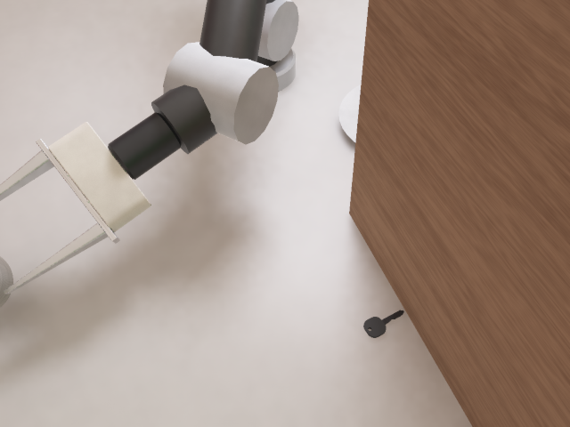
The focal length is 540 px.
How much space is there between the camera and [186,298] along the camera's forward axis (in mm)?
604

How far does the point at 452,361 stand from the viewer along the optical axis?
50.4 centimetres

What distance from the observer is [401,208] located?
51.6cm

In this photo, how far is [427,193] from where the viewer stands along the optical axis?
1.492 ft

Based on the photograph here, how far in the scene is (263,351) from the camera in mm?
560

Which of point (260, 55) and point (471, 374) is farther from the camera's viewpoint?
point (260, 55)

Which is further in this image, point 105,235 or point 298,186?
point 298,186

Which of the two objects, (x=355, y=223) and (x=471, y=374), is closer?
(x=471, y=374)

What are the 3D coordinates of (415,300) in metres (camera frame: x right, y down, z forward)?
(0.133, 0.089, 0.548)

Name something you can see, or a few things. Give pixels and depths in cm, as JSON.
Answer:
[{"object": "key", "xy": [379, 324], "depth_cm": 57.2}]

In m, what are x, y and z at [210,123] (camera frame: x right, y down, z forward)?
(-0.078, -0.095, 0.564)

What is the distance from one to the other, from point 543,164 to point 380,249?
0.307 meters

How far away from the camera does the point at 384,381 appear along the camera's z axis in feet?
1.757

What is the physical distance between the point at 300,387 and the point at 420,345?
0.133m

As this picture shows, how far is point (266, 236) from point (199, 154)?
174mm

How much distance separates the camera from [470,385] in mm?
483

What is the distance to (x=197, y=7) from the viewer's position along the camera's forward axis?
99.8 cm

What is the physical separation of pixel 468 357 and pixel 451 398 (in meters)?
0.074
